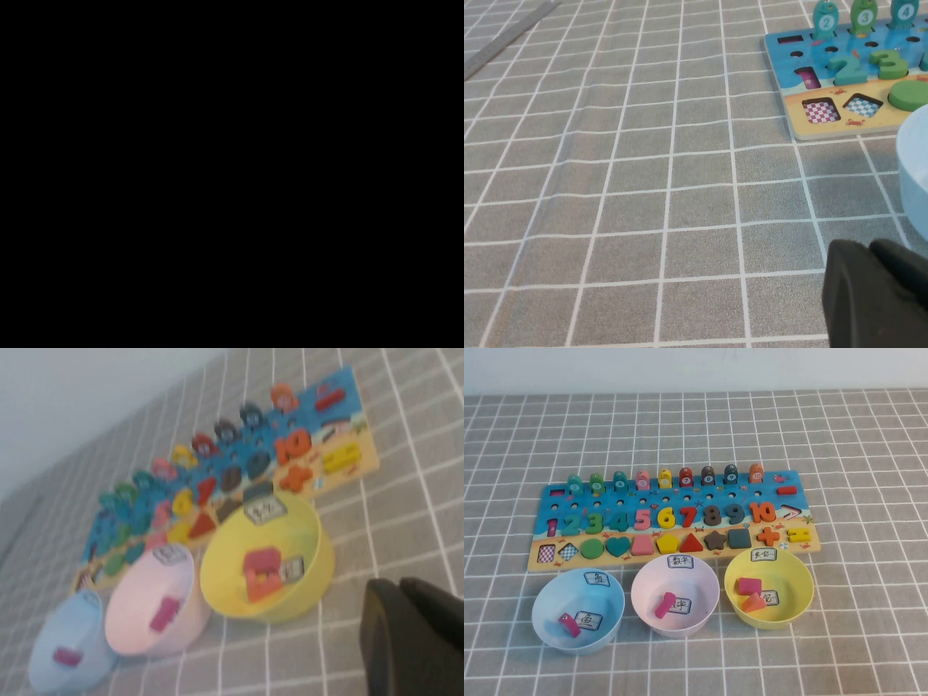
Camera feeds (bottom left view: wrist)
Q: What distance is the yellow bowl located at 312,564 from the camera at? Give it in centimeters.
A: 31.1
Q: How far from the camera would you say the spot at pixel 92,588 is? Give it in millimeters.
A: 596
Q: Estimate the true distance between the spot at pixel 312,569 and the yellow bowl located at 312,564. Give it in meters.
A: 0.005
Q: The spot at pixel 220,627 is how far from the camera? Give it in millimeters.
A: 400
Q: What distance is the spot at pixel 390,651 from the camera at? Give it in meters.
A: 0.082
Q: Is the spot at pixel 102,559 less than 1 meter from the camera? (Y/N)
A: Y
